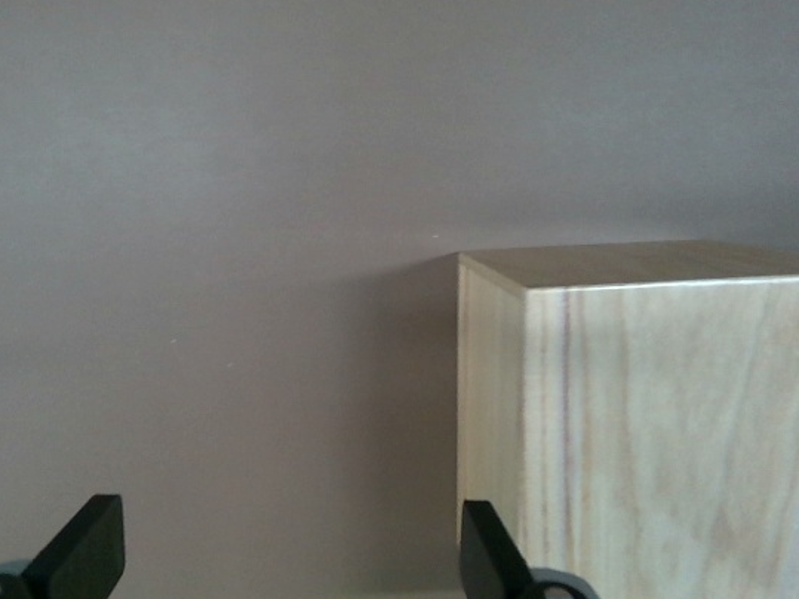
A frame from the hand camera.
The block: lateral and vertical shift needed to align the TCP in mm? right by 225, up by 2
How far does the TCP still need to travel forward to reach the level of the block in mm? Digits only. 247
